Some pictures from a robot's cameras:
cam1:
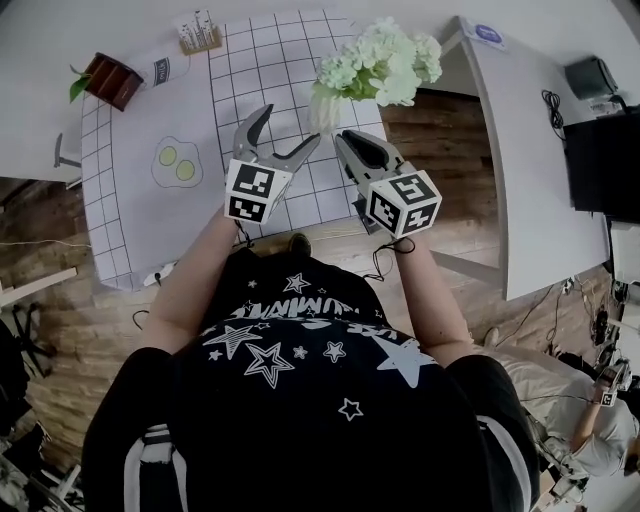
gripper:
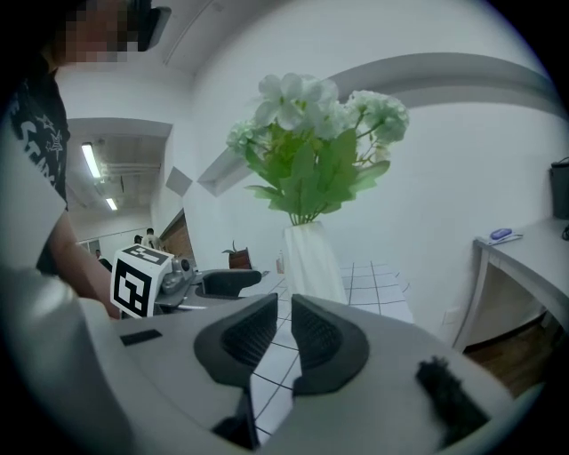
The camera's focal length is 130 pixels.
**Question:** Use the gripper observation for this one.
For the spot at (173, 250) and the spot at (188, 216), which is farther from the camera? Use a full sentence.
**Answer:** When the spot at (173, 250) and the spot at (188, 216) are compared by camera distance, the farther is the spot at (173, 250).

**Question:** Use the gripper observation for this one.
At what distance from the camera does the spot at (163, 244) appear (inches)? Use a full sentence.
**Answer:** The distance between the camera and the spot at (163, 244) comes out to 131.5 inches.

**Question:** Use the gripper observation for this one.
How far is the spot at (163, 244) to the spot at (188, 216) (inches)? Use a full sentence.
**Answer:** As the crow flies, the spot at (163, 244) to the spot at (188, 216) is 147.2 inches.

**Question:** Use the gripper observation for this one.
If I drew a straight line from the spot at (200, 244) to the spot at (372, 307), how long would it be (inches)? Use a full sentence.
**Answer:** distance from the spot at (200, 244) to the spot at (372, 307) is roughly 47.9 inches

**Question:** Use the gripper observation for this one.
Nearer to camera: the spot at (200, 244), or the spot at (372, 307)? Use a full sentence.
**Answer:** Of the two, the spot at (200, 244) and the spot at (372, 307), the one nearest the camera is the spot at (372, 307).

